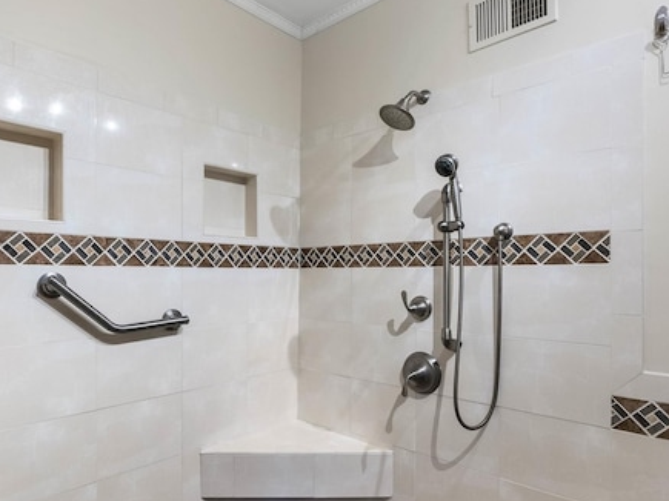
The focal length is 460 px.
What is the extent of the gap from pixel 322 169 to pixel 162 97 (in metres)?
0.78

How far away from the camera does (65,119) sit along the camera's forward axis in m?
1.45

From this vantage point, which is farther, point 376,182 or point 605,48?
point 376,182

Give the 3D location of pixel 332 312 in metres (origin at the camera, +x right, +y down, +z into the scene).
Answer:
(-0.01, 0.29, 2.10)

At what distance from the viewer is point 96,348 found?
4.90 feet

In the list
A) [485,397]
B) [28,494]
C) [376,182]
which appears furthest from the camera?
[376,182]

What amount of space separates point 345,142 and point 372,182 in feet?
0.82

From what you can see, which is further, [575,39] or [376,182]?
[376,182]

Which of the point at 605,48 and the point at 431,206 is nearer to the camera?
the point at 605,48

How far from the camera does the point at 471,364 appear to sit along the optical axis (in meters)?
1.69

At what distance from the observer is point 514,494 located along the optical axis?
1.58 m

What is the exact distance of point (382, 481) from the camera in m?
1.86

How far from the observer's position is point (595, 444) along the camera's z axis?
1446 millimetres

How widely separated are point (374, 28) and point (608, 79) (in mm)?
981

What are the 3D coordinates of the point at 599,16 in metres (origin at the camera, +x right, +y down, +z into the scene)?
(0.82, -0.73, 1.51)

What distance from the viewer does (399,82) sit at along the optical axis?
1959 millimetres

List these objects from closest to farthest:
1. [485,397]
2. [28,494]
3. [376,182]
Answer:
1. [28,494]
2. [485,397]
3. [376,182]

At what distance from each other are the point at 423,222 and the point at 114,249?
3.79 feet

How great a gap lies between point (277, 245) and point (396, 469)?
1.10m

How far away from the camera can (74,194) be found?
4.79ft

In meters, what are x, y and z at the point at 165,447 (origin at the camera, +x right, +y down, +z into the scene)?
(-0.65, 0.75, 1.67)

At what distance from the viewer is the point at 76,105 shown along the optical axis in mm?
1479

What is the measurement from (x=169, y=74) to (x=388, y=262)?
3.75ft
